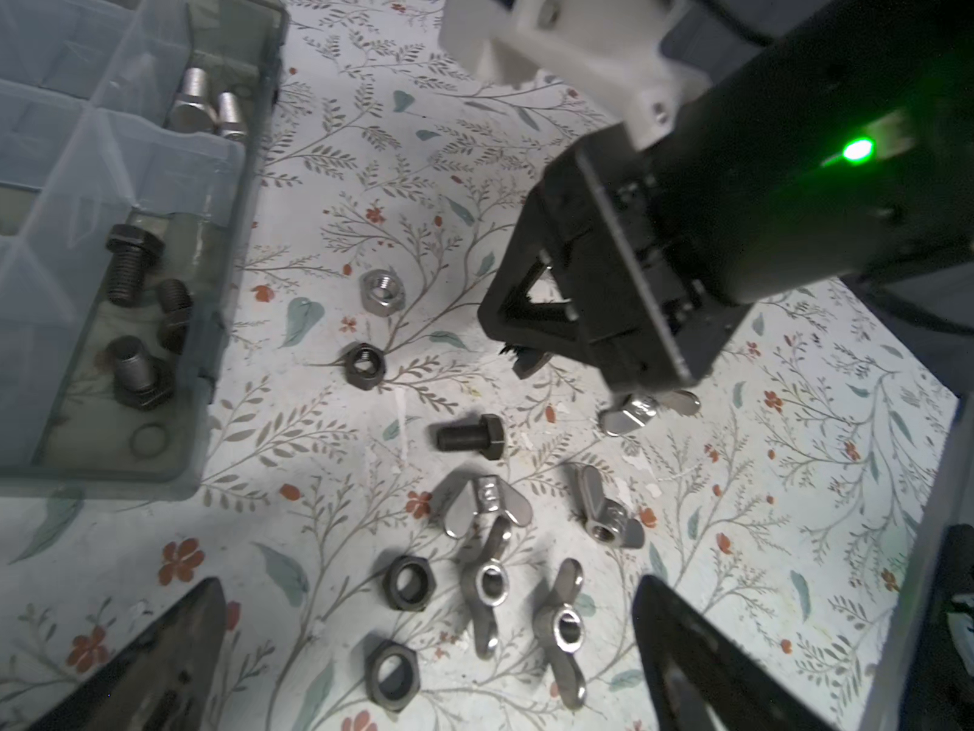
### Which horizontal direction should the black hex-head metal screw at pixel <133, 245> be moved so that it is in the centre of the image, not off to one side?
right

### can you tell me if the black hex-head metal screw at pixel <133, 245> is down or up from the black nut at pixel <405, 602> in the picture?
up

### is the black hex-head metal screw at pixel <133, 245> left or right of the black nut at pixel <405, 602> in this picture?
left

